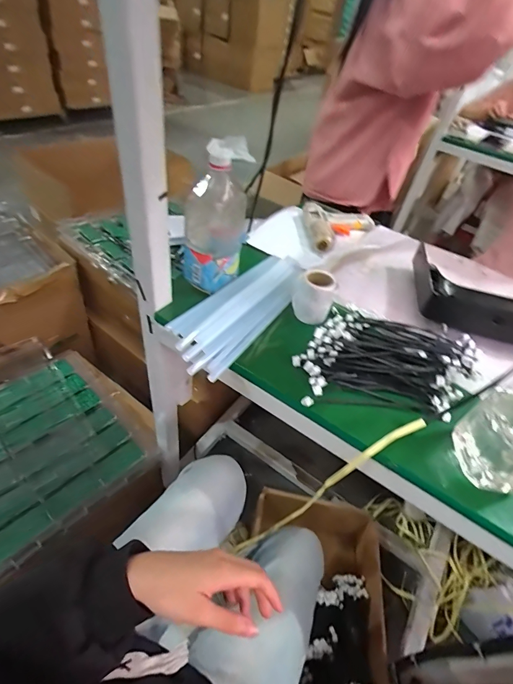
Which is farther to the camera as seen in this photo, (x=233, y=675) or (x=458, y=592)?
(x=458, y=592)

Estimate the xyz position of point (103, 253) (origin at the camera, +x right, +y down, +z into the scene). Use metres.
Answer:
(-0.484, -0.281, 1.133)

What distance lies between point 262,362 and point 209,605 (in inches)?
12.06

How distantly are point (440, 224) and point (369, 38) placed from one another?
1.497m

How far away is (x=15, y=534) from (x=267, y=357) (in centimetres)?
67.5

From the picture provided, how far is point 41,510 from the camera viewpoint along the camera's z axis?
0.783 metres

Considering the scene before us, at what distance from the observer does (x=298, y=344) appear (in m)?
0.567

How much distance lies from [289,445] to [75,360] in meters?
0.814

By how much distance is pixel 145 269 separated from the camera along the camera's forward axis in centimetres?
54.1

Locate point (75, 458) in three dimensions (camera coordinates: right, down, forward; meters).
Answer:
(-0.434, 0.279, 0.863)

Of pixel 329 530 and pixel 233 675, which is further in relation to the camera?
pixel 329 530

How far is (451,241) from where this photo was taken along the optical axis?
7.215 feet

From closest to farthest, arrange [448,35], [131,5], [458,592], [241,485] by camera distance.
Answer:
[131,5], [241,485], [448,35], [458,592]

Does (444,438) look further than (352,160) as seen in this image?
No

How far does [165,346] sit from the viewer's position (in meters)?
0.618

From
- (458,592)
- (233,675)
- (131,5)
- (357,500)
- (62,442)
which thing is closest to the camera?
(131,5)

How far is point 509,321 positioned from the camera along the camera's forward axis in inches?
23.35

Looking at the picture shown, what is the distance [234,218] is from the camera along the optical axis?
59.2 centimetres

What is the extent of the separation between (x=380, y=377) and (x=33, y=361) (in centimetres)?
99.4

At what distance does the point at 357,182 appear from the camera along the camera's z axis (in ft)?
3.621

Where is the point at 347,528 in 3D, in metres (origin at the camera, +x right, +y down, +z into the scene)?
(0.262, 0.536, 1.028)

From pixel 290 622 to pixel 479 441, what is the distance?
35.8cm

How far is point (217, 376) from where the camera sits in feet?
1.634
